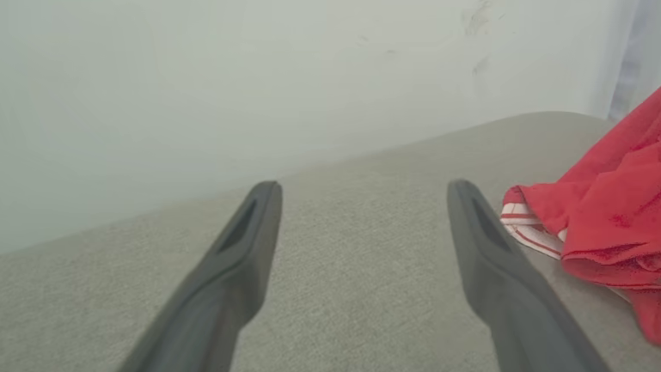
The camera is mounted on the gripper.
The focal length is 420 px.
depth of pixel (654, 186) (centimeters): 25.2
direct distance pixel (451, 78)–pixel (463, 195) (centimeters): 69.9
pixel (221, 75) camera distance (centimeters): 55.8
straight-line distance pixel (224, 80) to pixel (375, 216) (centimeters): 31.2
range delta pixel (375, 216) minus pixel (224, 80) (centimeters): -20.0
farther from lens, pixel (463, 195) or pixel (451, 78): pixel (451, 78)
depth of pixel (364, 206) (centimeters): 37.8
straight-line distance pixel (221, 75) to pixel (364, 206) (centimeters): 29.6
